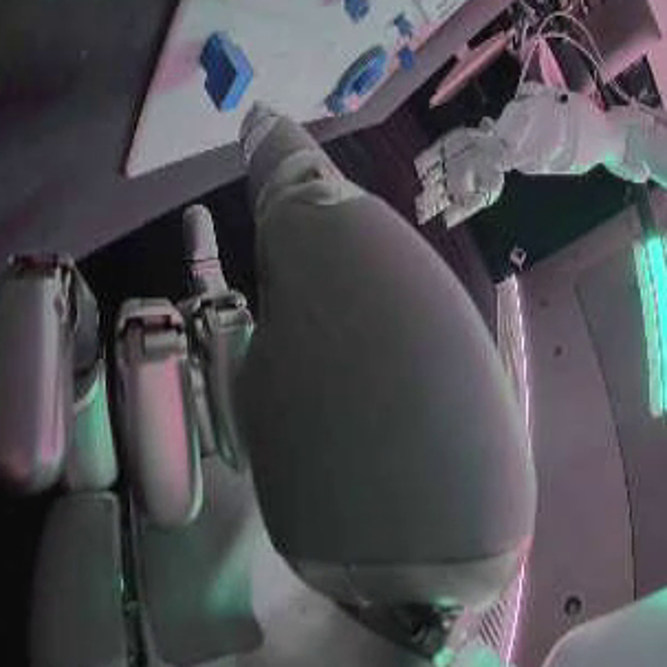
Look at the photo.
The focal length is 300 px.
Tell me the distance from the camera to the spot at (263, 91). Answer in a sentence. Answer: From where the picture was taken, the spot at (263, 91) is about 17.4cm away.
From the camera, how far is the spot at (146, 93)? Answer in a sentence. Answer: From where the picture was taken, the spot at (146, 93) is about 10.5cm away.
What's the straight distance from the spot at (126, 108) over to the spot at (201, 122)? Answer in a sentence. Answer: Going straight from the spot at (126, 108) to the spot at (201, 122) covers 5.8cm.
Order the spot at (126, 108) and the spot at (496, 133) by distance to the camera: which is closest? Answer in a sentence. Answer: In the depth comparison of the spot at (126, 108) and the spot at (496, 133), the closer one is the spot at (126, 108).
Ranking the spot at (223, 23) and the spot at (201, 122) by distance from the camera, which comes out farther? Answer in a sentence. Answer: Measured from the camera, the farther of the spot at (223, 23) and the spot at (201, 122) is the spot at (201, 122).
